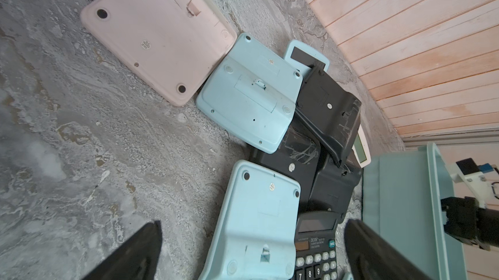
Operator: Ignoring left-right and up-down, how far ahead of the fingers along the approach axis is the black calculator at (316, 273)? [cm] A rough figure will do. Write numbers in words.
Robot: Nine centimetres.
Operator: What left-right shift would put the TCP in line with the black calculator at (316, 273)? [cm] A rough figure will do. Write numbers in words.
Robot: Nine centimetres right.
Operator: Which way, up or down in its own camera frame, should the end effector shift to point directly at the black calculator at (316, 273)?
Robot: Down.
